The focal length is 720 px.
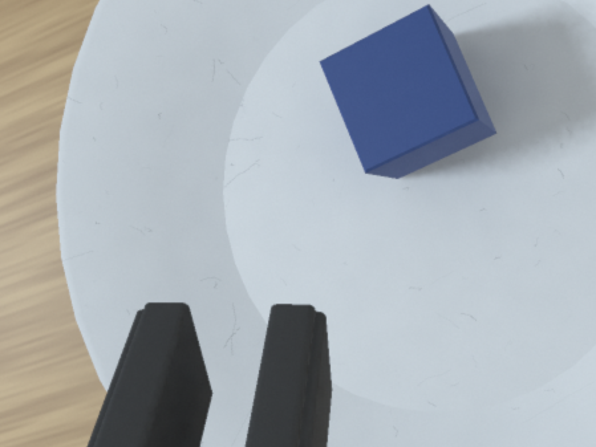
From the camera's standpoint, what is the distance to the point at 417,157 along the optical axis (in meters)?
0.196

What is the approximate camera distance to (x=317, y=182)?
23.2cm

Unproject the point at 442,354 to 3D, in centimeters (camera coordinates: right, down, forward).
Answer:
(4.4, 4.0, 21.6)

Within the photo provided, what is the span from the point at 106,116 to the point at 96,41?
0.94 inches

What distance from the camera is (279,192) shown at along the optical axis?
0.237 m

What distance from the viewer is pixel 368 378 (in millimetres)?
226

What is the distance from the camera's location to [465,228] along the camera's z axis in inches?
8.36

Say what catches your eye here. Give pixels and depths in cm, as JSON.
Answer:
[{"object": "cube", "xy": [406, 96], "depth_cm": 18.5}, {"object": "plate", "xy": [526, 259], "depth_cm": 20.5}]

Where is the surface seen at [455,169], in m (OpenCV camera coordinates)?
(0.048, -0.017, 0.213)

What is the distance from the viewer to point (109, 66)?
24.4 cm

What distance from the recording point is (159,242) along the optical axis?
0.247 m

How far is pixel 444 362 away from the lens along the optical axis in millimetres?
216
